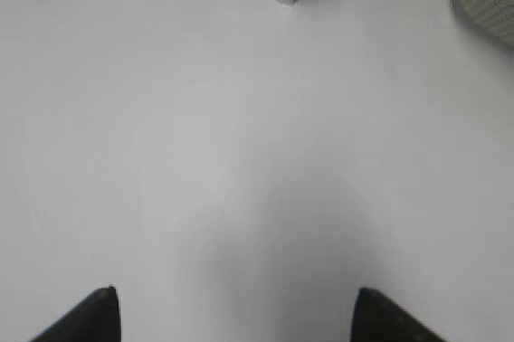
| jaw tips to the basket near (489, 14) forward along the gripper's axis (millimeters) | 188 |
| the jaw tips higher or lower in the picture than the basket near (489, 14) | lower |
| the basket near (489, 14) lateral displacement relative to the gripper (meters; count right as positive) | +0.153 |
